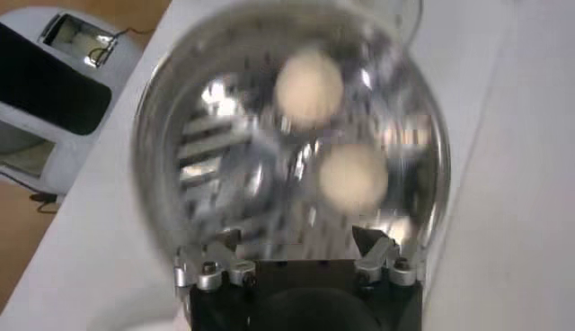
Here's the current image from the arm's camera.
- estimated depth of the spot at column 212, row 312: 12.5cm
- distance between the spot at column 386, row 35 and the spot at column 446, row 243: 39.5cm
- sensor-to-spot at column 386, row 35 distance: 28.6cm
